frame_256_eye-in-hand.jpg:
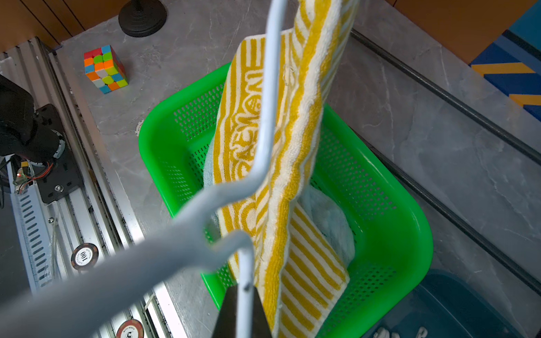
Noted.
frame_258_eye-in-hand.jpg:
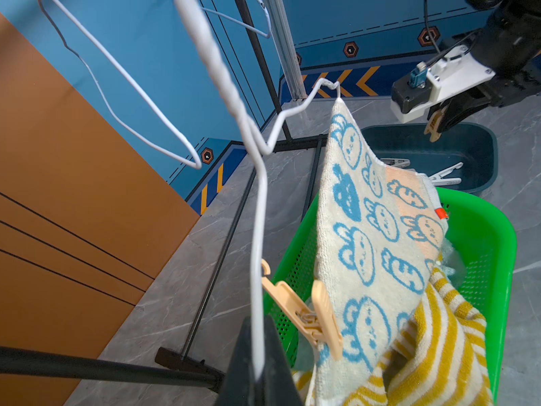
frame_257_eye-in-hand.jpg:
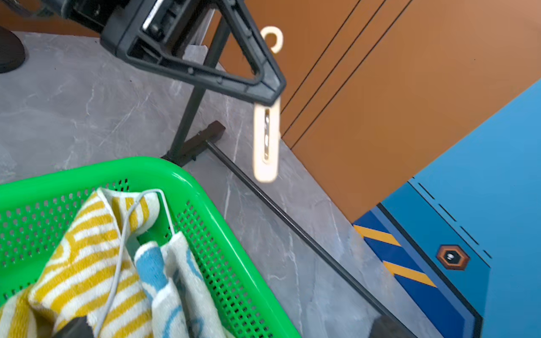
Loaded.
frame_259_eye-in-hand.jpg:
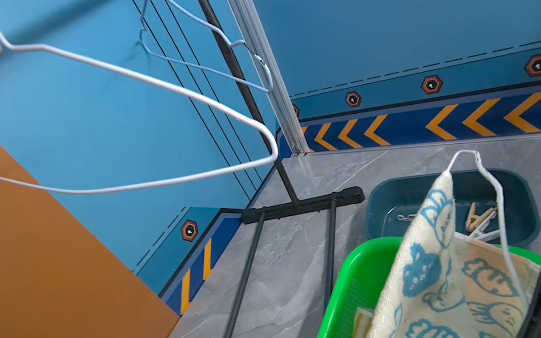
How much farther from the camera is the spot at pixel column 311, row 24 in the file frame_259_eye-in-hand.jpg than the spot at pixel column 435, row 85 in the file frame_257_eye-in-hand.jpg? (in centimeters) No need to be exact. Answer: 27
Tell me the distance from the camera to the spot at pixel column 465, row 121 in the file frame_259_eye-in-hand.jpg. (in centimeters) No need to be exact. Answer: 72
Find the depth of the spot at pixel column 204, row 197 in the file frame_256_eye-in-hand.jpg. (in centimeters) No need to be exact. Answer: 7
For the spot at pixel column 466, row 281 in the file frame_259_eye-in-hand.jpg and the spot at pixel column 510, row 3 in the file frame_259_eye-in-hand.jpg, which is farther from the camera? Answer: spot at pixel column 510, row 3 in the file frame_259_eye-in-hand.jpg
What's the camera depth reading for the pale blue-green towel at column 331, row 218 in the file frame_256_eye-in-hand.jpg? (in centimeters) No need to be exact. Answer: 37
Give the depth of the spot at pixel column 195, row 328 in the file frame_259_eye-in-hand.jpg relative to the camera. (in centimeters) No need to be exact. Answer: 59
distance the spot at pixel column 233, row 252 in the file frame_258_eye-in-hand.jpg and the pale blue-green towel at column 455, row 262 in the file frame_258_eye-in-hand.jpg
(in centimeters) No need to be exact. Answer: 43
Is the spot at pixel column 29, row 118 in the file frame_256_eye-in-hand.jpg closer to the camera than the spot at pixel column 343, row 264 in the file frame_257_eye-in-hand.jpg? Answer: Yep.
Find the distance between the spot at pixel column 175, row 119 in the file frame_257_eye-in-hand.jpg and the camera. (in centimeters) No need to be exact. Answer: 53
